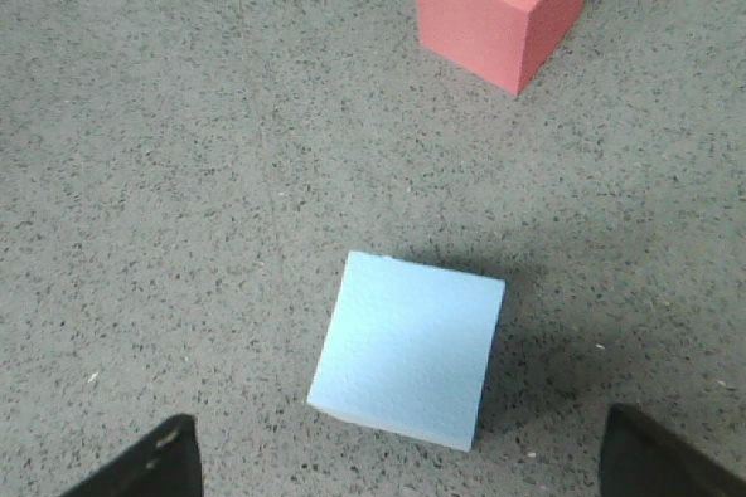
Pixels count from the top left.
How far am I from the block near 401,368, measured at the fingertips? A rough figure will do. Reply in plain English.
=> It's 104 millimetres.
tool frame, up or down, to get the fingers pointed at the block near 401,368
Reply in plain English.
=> It's down in the gripper's frame.
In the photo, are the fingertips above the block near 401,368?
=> No.
